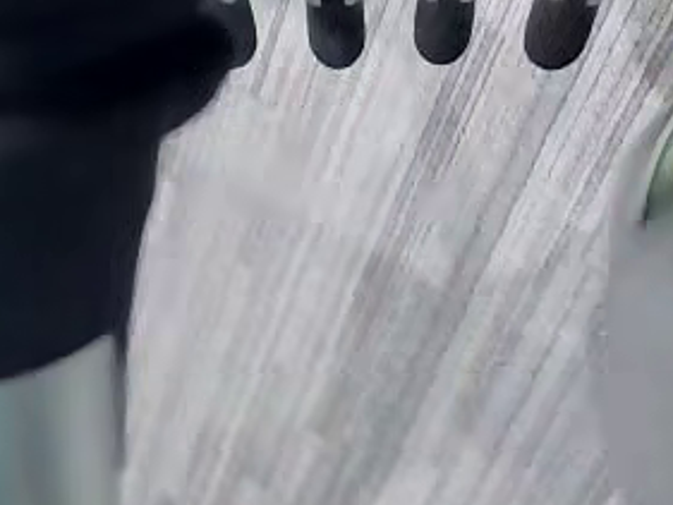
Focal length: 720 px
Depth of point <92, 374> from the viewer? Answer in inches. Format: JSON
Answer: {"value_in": 2.8}
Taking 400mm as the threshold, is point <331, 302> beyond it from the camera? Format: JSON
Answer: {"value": true}
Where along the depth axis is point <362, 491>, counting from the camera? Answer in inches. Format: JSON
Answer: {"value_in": 29.6}
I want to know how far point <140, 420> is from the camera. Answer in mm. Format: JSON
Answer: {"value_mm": 863}
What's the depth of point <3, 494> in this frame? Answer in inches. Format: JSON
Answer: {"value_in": 2.7}
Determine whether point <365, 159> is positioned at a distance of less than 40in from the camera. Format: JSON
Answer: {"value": true}
